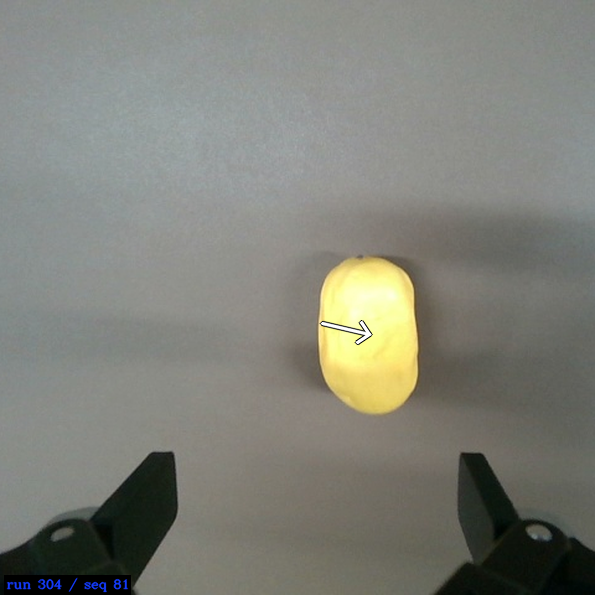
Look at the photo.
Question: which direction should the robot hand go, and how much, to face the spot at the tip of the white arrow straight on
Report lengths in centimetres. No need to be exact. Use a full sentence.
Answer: The lateral and vertical move bringing the gripper in line with the spot at the tip of the white arrow is 2cm to the right and 4cm up.

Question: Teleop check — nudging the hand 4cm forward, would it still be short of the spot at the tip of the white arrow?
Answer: Yes.

